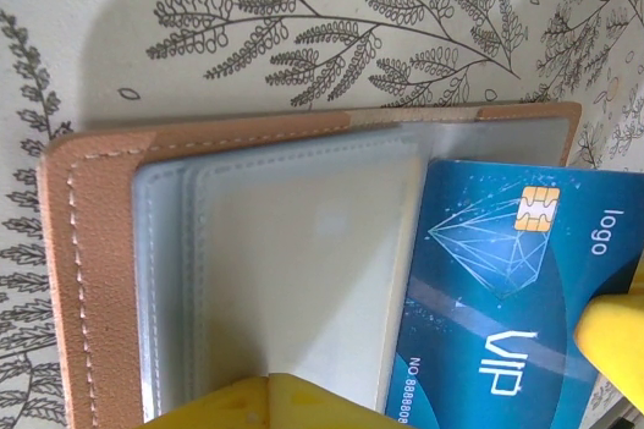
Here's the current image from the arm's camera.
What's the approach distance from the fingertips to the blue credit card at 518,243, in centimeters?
3.1
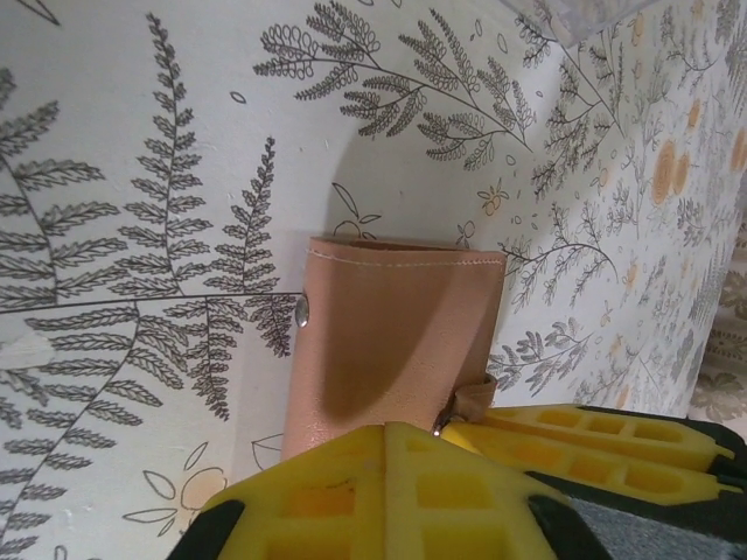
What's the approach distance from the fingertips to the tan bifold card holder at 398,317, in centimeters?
2.3
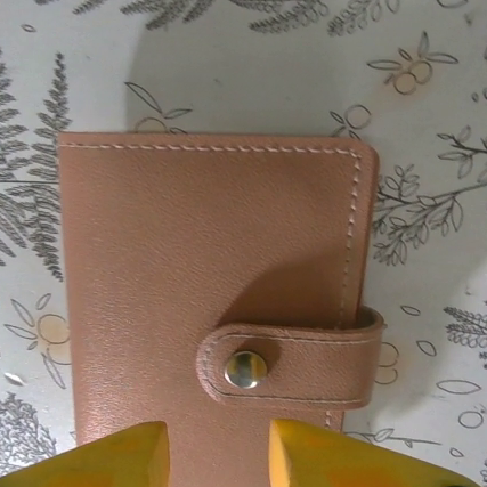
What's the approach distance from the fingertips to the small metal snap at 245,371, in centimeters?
1.5
